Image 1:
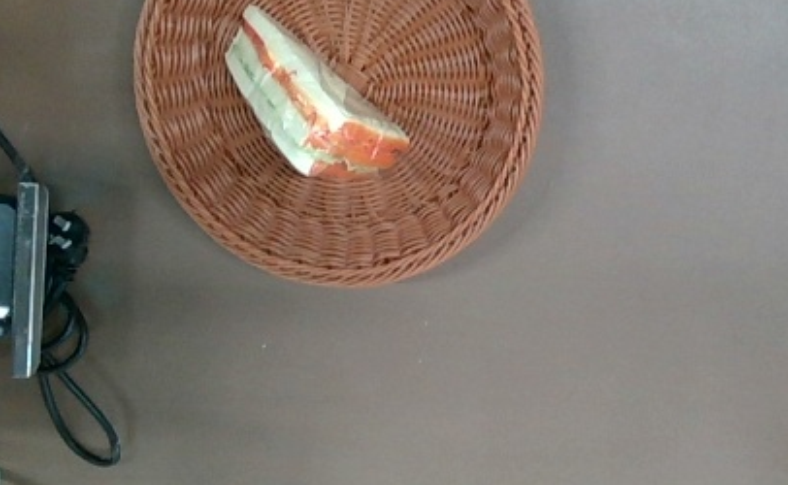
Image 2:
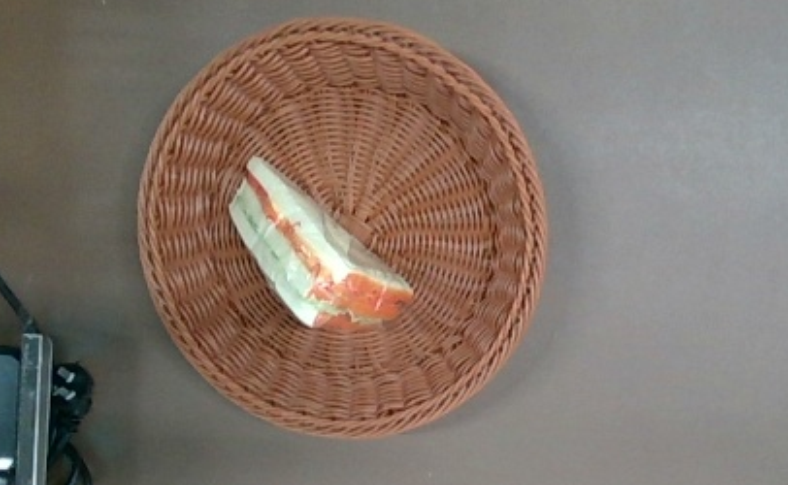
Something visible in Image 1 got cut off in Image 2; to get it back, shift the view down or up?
down
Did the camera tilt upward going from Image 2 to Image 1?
no
